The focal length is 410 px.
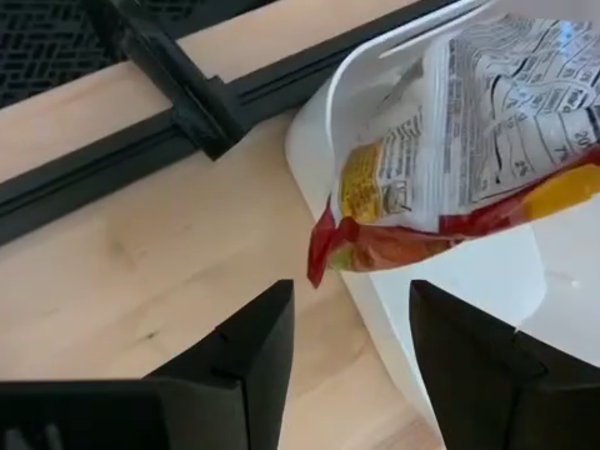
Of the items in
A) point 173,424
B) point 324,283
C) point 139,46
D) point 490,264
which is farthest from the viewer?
point 490,264

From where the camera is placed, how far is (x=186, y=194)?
7.47 inches

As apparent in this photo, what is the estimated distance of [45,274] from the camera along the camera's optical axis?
17.7 cm

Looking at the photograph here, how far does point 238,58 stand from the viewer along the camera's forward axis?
0.190 metres

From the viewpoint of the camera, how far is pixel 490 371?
64 millimetres

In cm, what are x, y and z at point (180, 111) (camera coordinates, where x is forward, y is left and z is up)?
(16.2, 4.7, 4.5)

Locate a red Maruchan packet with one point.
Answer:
(511, 125)

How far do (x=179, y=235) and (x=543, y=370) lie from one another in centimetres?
16.2

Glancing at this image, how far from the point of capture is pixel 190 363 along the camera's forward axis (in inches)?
2.50

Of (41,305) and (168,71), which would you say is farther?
(41,305)

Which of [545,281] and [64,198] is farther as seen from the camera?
[545,281]

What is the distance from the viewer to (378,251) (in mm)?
134

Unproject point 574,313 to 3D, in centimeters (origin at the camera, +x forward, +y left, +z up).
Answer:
(23.7, -16.7, -5.4)

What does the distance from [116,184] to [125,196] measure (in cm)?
1.1

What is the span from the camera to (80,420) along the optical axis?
0.119 ft

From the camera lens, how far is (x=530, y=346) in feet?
0.217

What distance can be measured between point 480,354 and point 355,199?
76mm

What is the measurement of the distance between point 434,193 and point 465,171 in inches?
0.46
